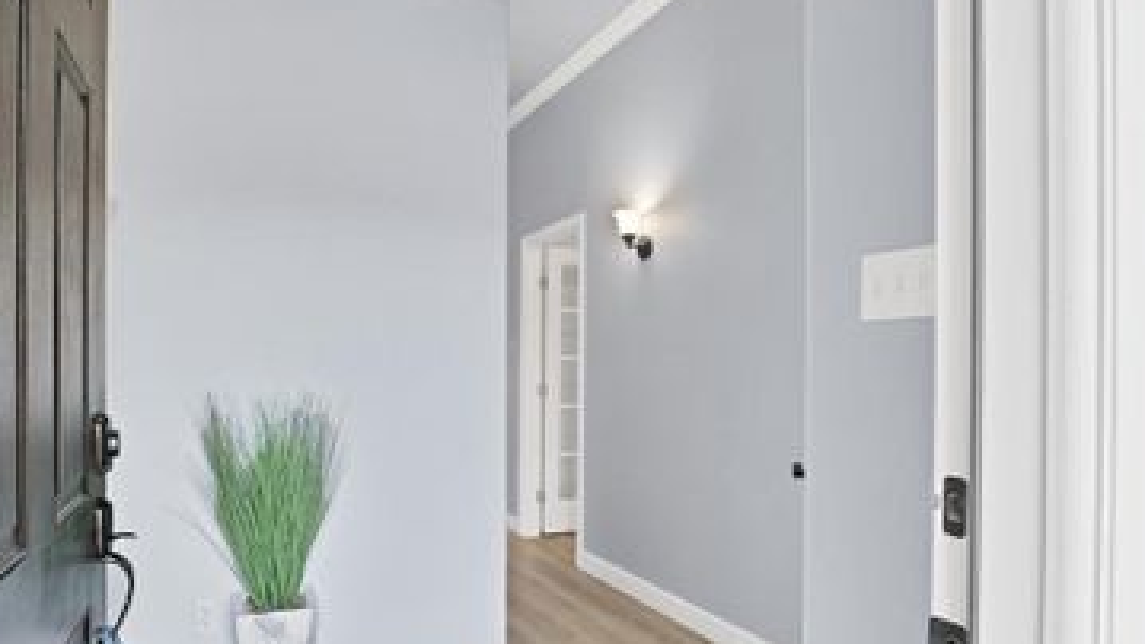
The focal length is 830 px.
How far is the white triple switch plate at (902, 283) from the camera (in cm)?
133.1
